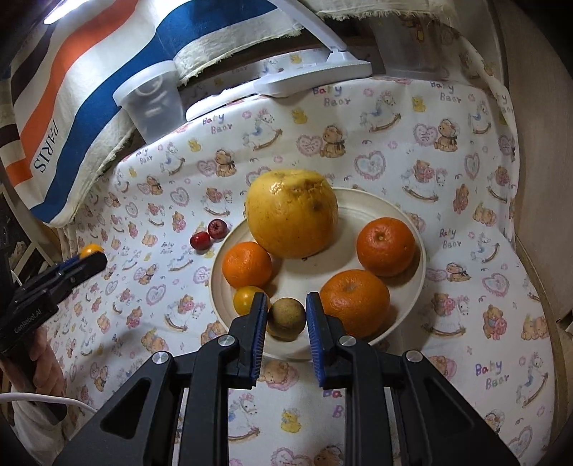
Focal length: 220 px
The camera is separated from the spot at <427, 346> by 0.132 metres.
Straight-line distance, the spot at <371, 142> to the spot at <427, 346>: 0.206 metres.
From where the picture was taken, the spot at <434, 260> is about 0.203 metres away.
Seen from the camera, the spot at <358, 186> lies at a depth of 0.238 metres.
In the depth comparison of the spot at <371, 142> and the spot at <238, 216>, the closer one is the spot at <371, 142>.
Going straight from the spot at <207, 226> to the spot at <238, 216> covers 0.053 metres.
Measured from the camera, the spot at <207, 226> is 0.305 metres away.
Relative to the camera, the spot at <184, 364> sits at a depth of 0.068 metres.
